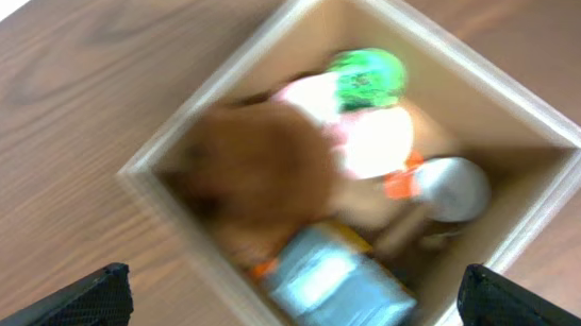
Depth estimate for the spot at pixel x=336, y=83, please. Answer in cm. About 26.3 cm
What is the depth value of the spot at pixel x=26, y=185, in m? About 0.333 m
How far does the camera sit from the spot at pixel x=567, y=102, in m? About 0.282 m
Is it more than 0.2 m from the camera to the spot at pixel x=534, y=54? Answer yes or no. Yes
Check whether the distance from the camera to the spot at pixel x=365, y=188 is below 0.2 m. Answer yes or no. No
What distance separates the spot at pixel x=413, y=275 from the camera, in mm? About 266 mm
